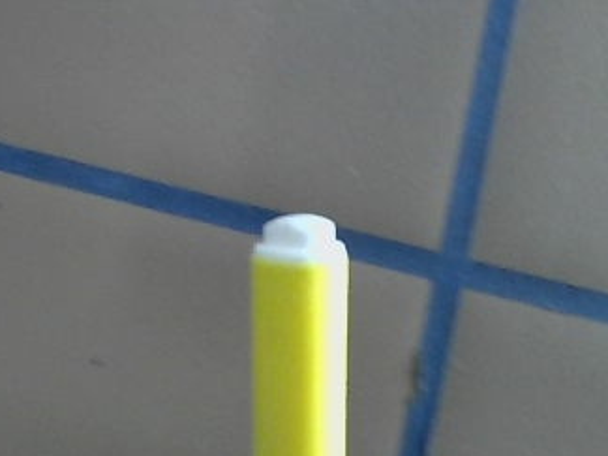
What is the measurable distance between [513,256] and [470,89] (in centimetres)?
6.1

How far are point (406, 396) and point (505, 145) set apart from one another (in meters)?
0.094

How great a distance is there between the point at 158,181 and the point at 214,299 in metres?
0.046

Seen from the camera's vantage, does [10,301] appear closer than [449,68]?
Yes

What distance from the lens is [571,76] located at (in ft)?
1.039

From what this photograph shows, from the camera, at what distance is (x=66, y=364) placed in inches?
11.44

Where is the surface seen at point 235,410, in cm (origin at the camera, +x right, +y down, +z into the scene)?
(-2.3, 6.1, 29.3)

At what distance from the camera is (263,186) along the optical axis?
0.304 meters

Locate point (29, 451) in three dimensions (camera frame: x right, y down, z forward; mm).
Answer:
(-92, 75, 286)

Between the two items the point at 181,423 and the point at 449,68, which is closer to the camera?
the point at 181,423

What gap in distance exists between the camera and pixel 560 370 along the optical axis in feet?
0.990

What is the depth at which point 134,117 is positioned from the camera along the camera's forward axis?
30.4 cm

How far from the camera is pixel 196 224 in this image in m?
0.300

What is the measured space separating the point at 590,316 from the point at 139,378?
153mm

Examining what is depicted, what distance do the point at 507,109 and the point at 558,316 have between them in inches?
2.89

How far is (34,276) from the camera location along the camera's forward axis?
0.294m

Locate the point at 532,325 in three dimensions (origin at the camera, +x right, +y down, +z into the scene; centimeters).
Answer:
(7.6, 3.3, 30.3)

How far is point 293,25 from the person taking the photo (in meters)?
0.313

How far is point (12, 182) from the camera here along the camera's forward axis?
11.73 inches

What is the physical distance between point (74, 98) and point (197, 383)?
0.110 meters

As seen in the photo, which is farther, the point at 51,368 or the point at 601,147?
the point at 601,147
